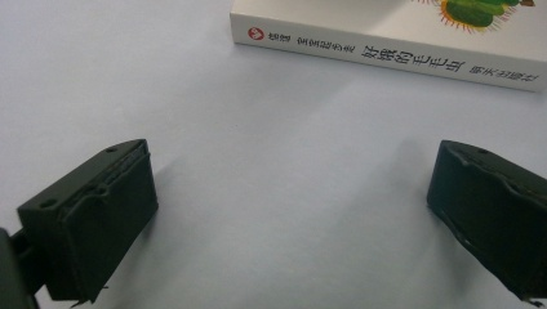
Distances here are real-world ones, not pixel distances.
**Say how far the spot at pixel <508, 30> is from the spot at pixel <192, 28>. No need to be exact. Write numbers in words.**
fourteen centimetres

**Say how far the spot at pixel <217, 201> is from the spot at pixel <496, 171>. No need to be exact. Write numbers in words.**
eight centimetres

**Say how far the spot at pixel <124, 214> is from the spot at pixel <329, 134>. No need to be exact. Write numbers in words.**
eight centimetres

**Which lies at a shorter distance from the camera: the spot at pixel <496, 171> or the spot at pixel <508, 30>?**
the spot at pixel <496, 171>

